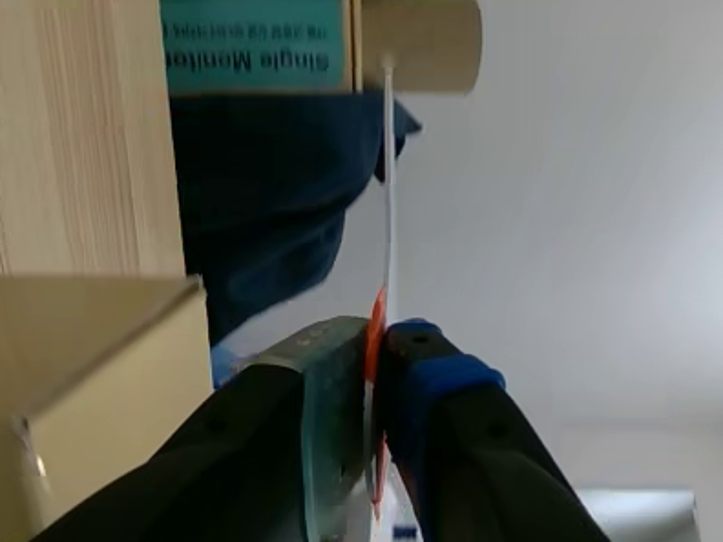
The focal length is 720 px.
Looking at the surface at (450, 86) and the surface at (482, 141), what sits nearer the lens is the surface at (450, 86).
Between the surface at (371, 541) and the surface at (705, 329), the nearer to the camera turns out to be the surface at (705, 329).
The distance between the lens and the surface at (254, 11) is 0.53m.
The distance between the lens and the surface at (546, 166) is 1.33m.
From the viewpoint of this photo, the surface at (468, 83) is 0.59m away.
